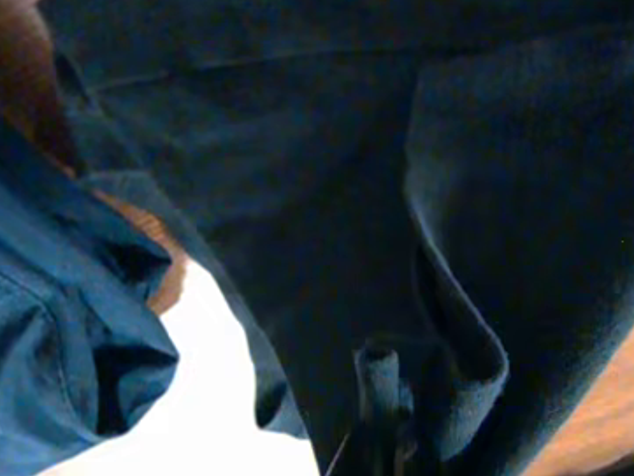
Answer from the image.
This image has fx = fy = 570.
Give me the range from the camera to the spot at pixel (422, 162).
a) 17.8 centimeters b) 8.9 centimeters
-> a
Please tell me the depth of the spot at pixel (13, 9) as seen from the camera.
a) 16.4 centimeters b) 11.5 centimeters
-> a
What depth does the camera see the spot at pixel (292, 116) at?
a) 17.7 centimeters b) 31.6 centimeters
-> a
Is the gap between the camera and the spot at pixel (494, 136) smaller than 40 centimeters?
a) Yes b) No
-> a
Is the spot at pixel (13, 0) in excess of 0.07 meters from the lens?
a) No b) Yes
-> b
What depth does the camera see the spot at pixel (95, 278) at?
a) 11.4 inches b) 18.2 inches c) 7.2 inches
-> c
